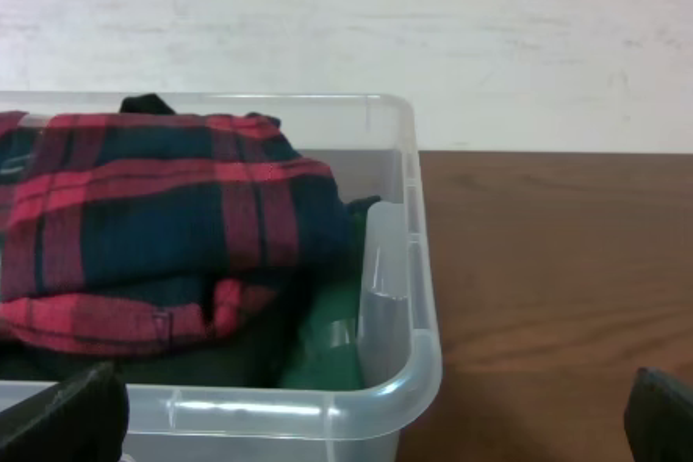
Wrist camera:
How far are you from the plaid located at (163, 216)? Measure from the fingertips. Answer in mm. 136 mm.
